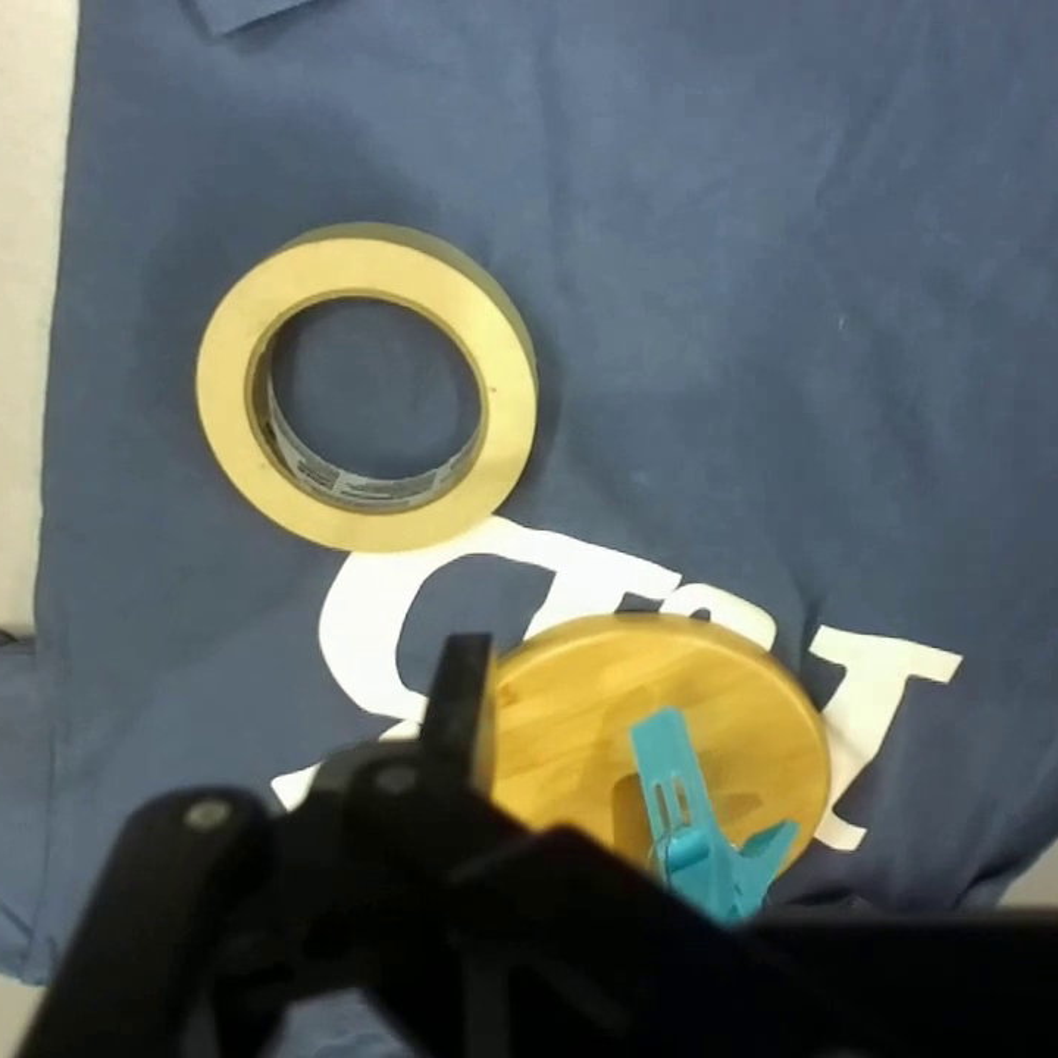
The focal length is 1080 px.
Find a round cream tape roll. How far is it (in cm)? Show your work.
Position in the image: (354, 512)
Edge pixels: (197, 387), (535, 387)
Size in the image = 535 - 197 = 338 px
Actual size ≈ 11.2 cm
Depth = focal length * actual size / size in the image = 1080 * 11.2 / 338 = 35.8 cm
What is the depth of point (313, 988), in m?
0.116
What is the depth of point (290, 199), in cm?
35.2
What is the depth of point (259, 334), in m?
0.345
